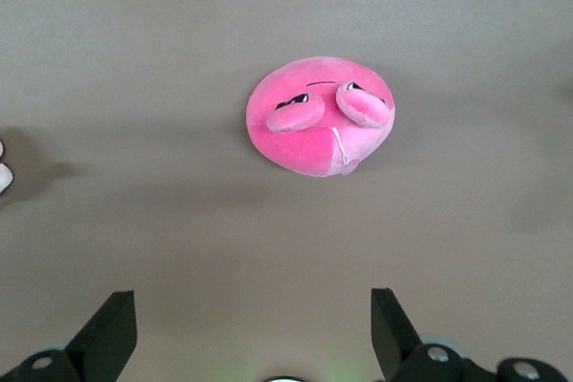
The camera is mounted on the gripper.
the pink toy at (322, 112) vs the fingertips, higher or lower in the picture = Higher.
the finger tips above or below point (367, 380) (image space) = Above.
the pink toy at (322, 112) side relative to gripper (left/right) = Right.
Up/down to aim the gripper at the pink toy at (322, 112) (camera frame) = Up.
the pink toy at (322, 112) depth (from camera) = 15.9 inches.
